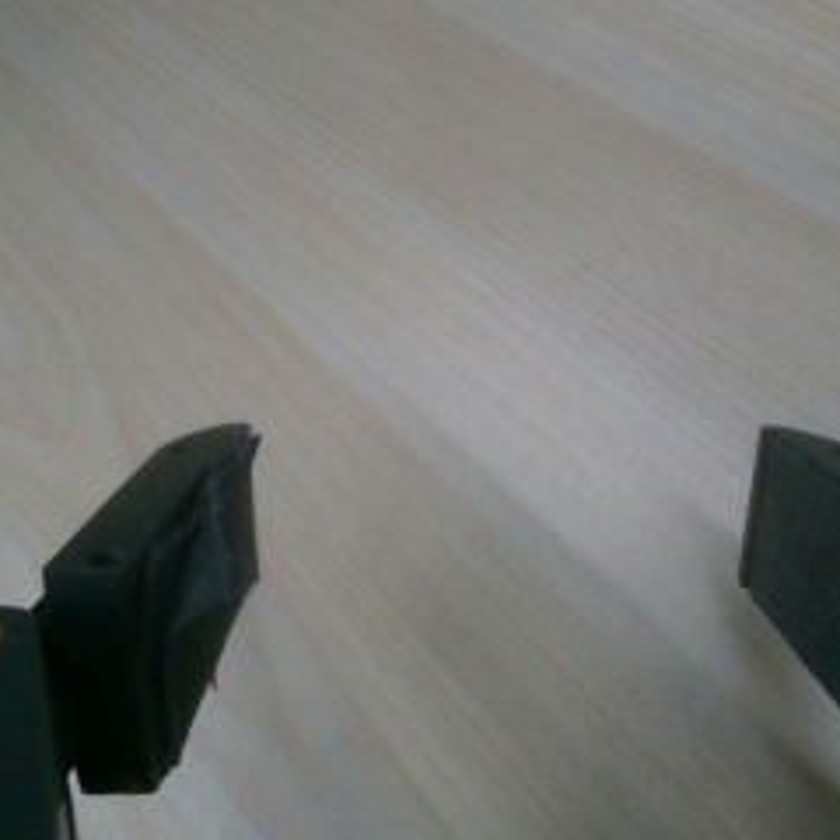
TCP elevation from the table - 2.4 cm
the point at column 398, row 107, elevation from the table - 0.0 cm
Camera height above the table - 12.9 cm
